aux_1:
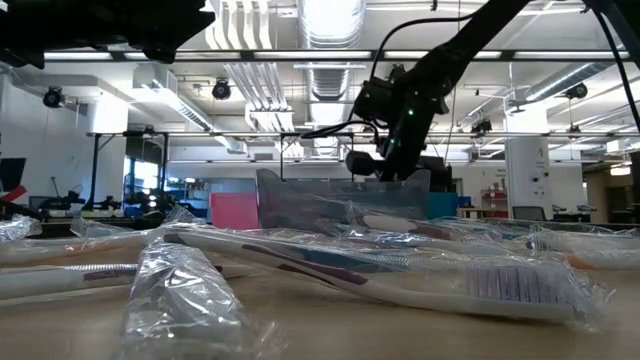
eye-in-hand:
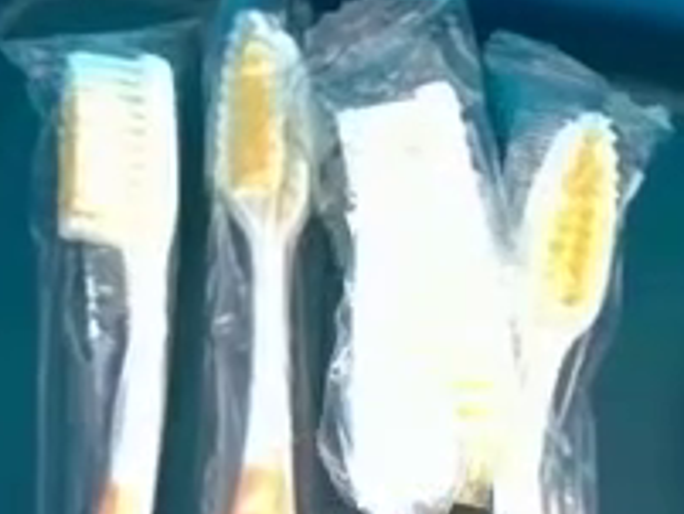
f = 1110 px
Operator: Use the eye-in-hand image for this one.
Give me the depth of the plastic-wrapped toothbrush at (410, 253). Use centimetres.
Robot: 13.0 centimetres
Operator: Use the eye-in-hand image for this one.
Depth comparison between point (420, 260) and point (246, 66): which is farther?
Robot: point (246, 66)
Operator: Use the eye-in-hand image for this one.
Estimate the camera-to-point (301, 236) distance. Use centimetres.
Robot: 13.7 centimetres
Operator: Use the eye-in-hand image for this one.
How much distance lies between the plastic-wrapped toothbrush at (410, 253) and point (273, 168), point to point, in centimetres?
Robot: 2.4 centimetres
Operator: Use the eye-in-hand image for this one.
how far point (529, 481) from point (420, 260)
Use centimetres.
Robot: 2.9 centimetres
